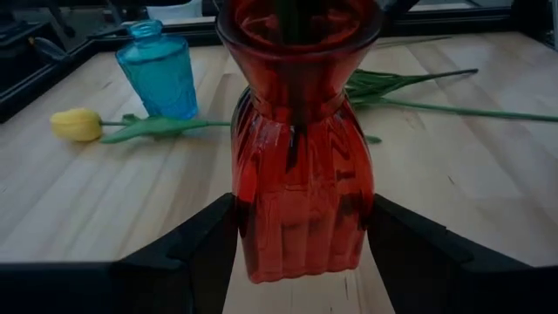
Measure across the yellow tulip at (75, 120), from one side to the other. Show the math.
Real span ≈ 3.4 cm
Opposite edges: (75, 108), (75, 141)
Span in the image = 141 − 108 = 33 px
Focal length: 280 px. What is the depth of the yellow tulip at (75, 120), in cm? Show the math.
Depth = focal length × real span ÷ span in the image = 280 × 3.4 ÷ 33 = 28.8 cm
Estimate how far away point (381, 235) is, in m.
0.091
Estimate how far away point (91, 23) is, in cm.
304.0
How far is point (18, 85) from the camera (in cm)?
36.9
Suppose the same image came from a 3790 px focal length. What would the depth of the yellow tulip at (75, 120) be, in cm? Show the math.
Depth = focal length × real span ÷ span in the image = 3790 × 3.4 ÷ 33 = 390.5 cm
